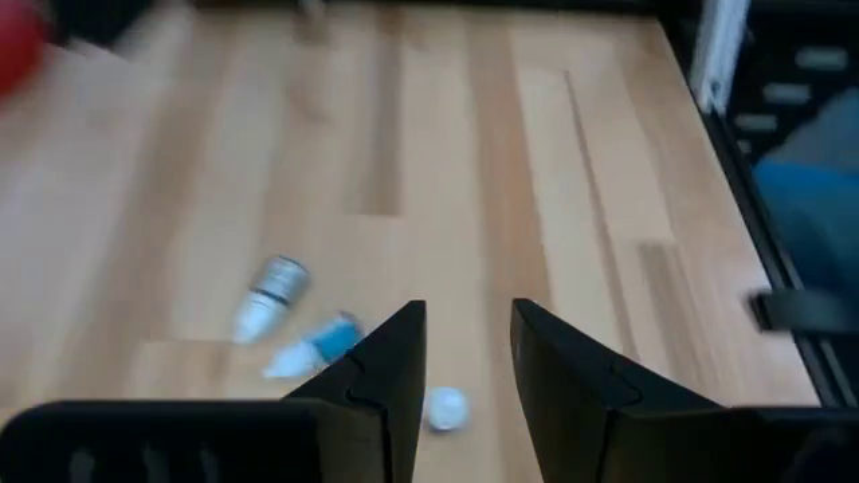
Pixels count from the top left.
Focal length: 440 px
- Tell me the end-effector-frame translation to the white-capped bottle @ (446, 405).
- left by 0.5 centimeters, then down by 7.0 centimeters, then forward by 5.2 centimeters
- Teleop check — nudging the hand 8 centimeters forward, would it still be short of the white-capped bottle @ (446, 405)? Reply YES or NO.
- NO
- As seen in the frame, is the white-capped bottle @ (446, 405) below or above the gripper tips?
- below
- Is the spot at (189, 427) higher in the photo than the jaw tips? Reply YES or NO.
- NO
